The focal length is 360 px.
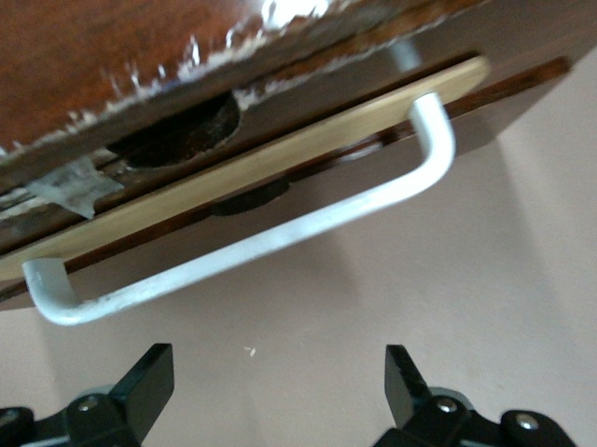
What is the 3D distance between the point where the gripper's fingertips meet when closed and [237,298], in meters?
0.124

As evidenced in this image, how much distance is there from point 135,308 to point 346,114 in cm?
25.0

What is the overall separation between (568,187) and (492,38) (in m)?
0.206

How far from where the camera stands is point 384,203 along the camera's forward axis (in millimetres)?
125

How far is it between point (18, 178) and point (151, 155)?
0.033 metres

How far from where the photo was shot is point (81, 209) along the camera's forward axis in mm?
114

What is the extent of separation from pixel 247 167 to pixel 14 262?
9.6cm

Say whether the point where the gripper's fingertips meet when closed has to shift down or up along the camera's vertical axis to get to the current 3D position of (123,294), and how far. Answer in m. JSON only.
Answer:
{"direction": "up", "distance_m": 0.038}

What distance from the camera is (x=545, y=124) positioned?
10.57 inches

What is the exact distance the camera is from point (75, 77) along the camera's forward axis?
0.265 ft

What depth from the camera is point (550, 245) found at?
25.8cm

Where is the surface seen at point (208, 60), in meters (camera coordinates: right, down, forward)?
(-0.020, -0.037, 0.078)

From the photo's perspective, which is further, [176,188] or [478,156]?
[478,156]

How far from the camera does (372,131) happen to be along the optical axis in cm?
14.0

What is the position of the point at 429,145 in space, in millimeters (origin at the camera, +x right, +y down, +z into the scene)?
(45, -29, 126)

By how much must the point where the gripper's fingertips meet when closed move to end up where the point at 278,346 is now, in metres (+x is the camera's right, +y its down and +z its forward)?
(-0.007, 0.028, 0.109)

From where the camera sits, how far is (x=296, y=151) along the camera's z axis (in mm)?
133

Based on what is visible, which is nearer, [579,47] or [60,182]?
[60,182]

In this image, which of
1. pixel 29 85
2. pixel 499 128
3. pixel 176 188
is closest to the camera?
pixel 29 85

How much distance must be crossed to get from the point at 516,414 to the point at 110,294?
0.449ft

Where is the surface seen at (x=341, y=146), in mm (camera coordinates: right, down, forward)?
(18, -35, 158)

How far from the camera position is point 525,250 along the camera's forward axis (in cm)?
26.0

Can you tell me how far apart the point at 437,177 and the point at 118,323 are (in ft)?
0.902

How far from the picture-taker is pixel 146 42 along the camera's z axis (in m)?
0.079

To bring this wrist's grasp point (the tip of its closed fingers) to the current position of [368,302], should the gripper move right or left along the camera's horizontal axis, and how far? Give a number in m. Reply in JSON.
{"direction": "right", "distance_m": 0.060}

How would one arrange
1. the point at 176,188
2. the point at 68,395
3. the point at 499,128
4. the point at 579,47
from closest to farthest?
the point at 176,188 → the point at 579,47 → the point at 499,128 → the point at 68,395

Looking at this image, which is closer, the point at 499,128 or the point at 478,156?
the point at 499,128
